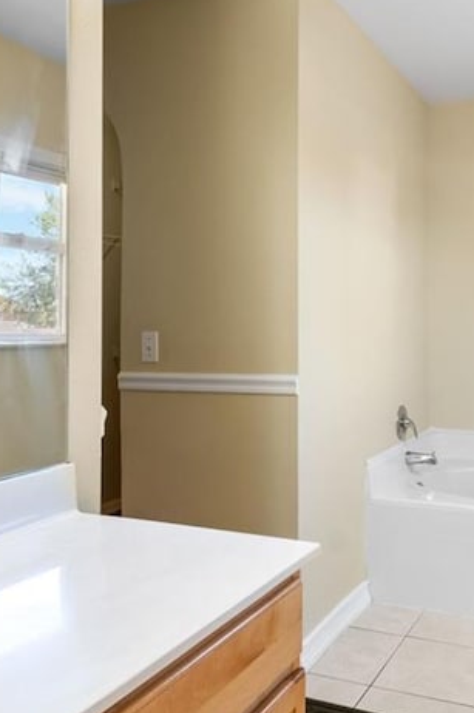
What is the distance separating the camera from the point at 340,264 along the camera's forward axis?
3036mm

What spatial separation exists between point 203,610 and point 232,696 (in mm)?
169

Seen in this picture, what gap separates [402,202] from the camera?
3.84 metres

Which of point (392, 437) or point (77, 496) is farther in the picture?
point (392, 437)

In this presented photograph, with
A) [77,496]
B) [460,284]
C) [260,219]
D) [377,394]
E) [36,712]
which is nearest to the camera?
[36,712]

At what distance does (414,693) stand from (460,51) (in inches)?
103

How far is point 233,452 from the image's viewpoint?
282 cm

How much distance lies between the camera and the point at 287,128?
2.61 metres

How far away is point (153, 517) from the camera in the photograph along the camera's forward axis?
9.89 feet

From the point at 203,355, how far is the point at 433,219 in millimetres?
2043

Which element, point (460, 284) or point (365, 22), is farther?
point (460, 284)

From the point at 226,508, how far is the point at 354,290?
1.01 m

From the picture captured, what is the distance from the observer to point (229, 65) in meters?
2.71

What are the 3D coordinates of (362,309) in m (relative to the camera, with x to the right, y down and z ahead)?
(0.54, -0.21, 3.28)

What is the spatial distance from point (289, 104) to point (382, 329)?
4.26ft

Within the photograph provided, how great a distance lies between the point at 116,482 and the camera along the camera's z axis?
4.08 metres

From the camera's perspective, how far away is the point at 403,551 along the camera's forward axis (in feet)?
10.8

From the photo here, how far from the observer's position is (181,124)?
2.82 m

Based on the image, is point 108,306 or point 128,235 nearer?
point 128,235

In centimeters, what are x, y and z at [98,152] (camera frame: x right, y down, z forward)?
(-30, -44, 163)

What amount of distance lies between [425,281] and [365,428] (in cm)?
128

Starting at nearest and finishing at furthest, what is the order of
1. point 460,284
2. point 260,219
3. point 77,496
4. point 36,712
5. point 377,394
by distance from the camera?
point 36,712 → point 77,496 → point 260,219 → point 377,394 → point 460,284

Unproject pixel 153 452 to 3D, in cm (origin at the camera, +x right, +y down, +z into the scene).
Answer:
(-30, 34, 301)
